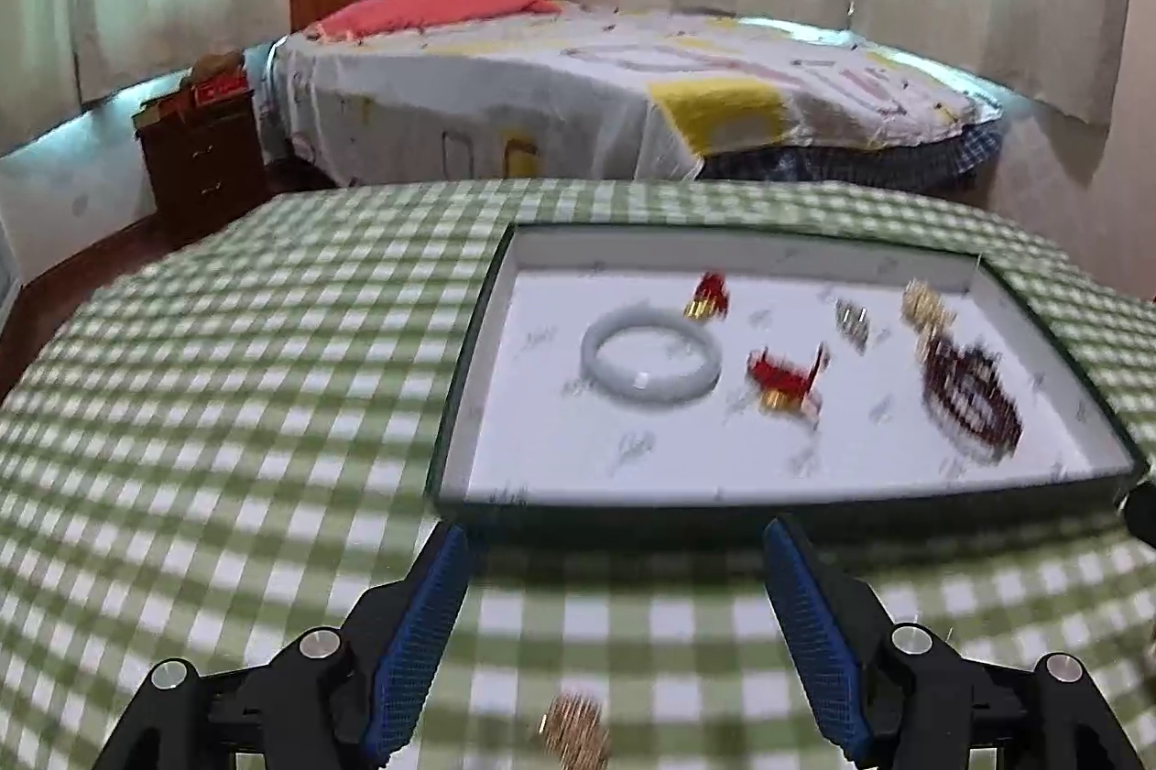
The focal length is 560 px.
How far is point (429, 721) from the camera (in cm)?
14.6
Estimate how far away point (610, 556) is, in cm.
19.7
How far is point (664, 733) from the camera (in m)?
0.15
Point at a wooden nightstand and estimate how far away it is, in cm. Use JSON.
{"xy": [204, 158], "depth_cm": 144.1}
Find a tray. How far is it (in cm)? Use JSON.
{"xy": [540, 460], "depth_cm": 22.8}
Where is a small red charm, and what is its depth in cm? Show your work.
Pixel: (784, 385)
Endpoints: (747, 370), (813, 381)
Apparent span = sqrt((813 - 747)**2 + (381 - 370)**2) = 67 px
Actual span ~ 3.2 cm
Distance = focal length * actual span / apparent span = 560 * 3.2 / 67 = 26.7 cm
